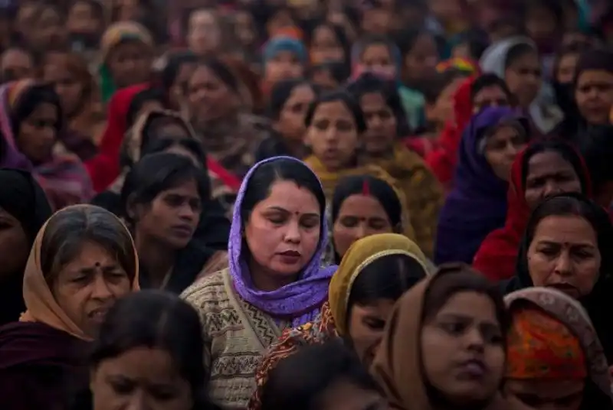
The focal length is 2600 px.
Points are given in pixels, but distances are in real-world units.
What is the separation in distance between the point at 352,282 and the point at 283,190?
1032mm

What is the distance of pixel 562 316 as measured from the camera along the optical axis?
299 inches

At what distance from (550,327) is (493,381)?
65cm

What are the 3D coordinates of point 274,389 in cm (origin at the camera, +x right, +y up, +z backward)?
(-8, -45, -632)

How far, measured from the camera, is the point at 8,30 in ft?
69.1

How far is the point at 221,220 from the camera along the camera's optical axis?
11.5 meters

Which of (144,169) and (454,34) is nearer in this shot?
(144,169)

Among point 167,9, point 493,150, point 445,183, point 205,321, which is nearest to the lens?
point 205,321

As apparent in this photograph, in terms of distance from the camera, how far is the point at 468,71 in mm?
18536

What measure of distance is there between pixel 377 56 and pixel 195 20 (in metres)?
1.75

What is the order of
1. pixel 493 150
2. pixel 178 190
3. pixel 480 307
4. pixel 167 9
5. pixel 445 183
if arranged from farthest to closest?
pixel 167 9, pixel 445 183, pixel 493 150, pixel 178 190, pixel 480 307

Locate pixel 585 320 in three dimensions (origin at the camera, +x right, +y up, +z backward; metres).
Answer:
(0.83, -0.34, -7.70)

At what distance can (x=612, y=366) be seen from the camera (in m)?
8.87

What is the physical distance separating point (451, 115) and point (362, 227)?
20.8 feet

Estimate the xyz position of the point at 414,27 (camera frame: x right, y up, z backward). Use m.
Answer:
(0.91, 1.49, -21.90)

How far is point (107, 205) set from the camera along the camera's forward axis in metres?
11.2

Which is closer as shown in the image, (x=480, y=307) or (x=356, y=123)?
(x=480, y=307)

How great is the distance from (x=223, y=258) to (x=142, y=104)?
4653 millimetres

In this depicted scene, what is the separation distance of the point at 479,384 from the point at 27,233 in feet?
9.42

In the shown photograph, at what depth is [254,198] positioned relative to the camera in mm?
9098

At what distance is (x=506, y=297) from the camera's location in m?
7.82

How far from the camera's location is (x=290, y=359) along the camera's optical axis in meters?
6.42

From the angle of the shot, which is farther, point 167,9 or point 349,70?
point 167,9
